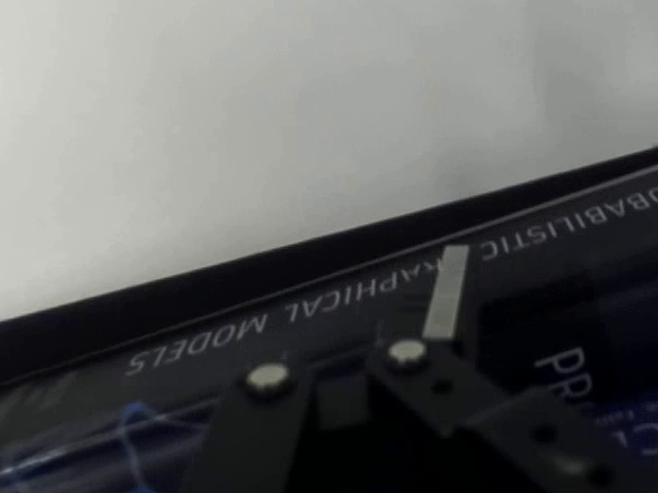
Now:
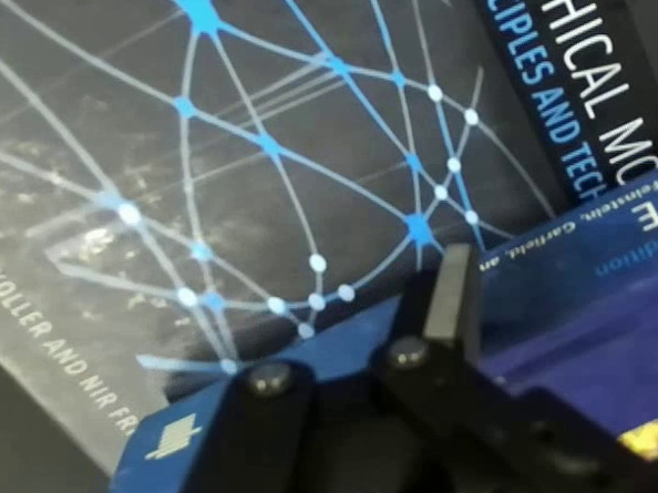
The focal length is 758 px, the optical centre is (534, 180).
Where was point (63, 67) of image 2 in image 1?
out of view
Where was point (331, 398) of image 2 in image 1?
on the gripper
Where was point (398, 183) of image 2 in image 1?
out of view
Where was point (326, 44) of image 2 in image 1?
out of view
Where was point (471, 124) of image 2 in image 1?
out of view
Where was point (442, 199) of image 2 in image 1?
out of view
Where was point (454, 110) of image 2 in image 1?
out of view
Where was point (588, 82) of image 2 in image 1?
out of view
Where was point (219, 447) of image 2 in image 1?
on the gripper
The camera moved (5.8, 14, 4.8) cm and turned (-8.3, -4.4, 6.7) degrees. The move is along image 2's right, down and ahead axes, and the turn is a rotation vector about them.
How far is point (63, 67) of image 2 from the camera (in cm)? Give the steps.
Match in image 1: out of view, so can't triangulate
Depth ≈ 15.7 cm
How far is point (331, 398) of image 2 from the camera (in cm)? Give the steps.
Match in image 1: it moves with the camera, so can't triangulate
Depth ≈ 11.2 cm
